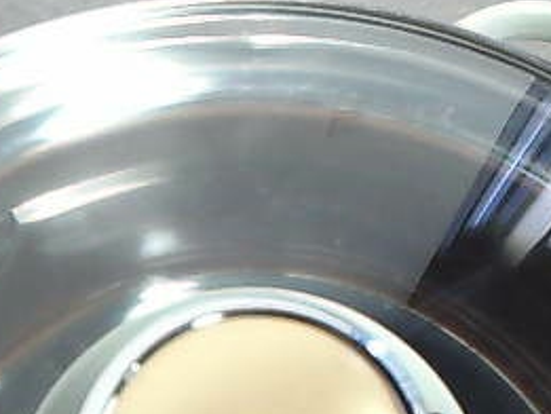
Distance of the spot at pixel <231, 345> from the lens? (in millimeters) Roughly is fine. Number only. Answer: 112
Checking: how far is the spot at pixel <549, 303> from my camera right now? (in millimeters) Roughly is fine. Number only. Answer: 222
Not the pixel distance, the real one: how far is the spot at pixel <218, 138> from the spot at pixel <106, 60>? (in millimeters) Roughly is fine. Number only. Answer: 31
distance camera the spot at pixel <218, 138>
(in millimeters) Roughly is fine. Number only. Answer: 224
